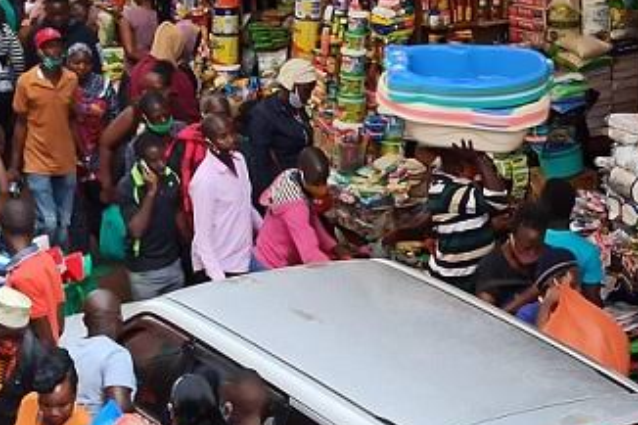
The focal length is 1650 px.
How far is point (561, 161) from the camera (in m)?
11.141
